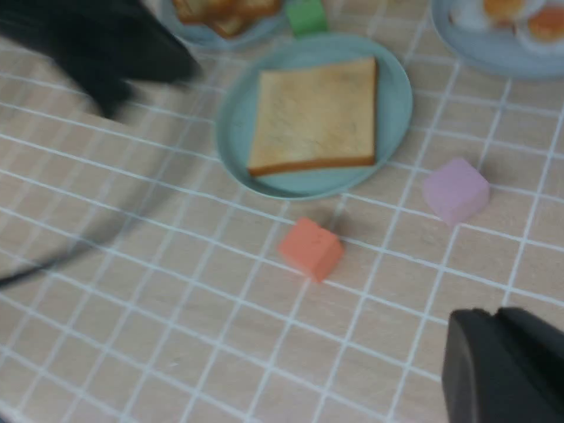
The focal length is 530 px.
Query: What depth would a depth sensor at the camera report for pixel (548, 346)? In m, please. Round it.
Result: 0.09
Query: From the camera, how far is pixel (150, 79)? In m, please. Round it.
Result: 0.34
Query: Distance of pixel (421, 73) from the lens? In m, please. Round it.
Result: 0.51
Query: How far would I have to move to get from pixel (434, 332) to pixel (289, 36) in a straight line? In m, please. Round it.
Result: 0.35
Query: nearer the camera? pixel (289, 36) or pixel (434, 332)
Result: pixel (434, 332)
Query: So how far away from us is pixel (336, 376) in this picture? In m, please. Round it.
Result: 0.40
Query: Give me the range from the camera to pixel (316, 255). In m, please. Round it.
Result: 0.41
